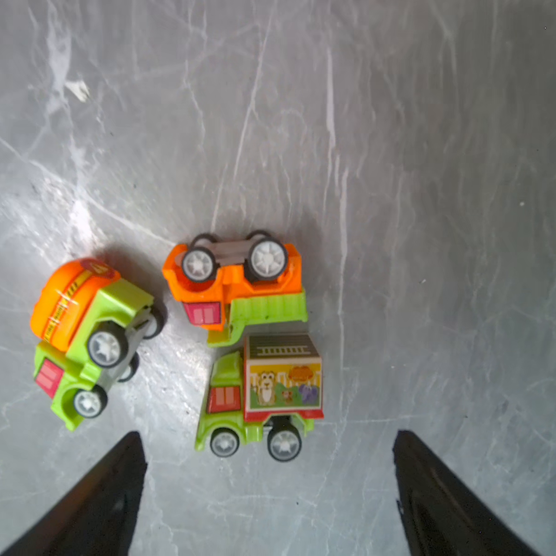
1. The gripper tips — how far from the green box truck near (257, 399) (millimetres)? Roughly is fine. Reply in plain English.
Right now, the green box truck near (257, 399) is 22 mm from the gripper tips.
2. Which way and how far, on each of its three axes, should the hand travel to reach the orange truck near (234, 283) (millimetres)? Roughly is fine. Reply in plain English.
Measured from the fingertips in the gripper frame, the orange truck near (234, 283) lies 13 mm to the left, 37 mm up and 31 mm forward.
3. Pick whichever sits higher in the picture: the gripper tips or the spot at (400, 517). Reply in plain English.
In the picture, the gripper tips appear higher than the spot at (400, 517).
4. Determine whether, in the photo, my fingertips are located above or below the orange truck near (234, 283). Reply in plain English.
The fingertips appear below the orange truck near (234, 283) in the photo.
